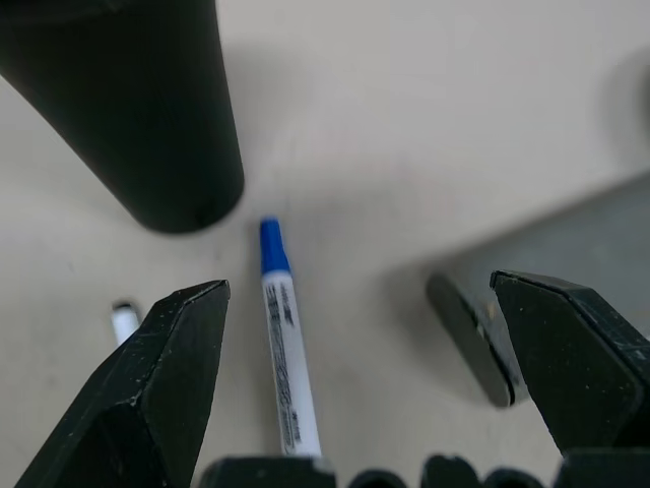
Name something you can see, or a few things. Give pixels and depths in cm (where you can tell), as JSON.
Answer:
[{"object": "black-capped marker", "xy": [125, 320], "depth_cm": 16.6}, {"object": "blue-capped marker", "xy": [281, 341], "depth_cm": 16.0}, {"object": "black cup", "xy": [153, 113]}]

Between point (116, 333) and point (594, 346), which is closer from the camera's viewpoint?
point (594, 346)

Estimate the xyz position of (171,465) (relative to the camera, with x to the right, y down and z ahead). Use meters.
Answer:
(-0.025, 0.036, 0.065)

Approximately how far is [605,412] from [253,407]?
4.65 inches

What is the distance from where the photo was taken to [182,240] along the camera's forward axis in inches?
7.25

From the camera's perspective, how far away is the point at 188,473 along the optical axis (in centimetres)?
7.1

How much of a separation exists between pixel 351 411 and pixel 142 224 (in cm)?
12.3

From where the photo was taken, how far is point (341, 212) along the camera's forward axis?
191 mm

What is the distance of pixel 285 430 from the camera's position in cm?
14.7

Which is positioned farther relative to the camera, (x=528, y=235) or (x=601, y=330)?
(x=528, y=235)

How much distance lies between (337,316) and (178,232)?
8.2 cm

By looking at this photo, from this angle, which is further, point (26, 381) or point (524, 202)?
point (524, 202)

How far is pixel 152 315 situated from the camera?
7.6 centimetres

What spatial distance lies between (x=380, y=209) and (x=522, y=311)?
109 mm

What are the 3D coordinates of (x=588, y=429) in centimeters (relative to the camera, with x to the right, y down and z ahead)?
(4.6, 3.2, 6.9)

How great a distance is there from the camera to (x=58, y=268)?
0.574 ft

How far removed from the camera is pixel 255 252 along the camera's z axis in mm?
182

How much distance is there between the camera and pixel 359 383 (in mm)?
156
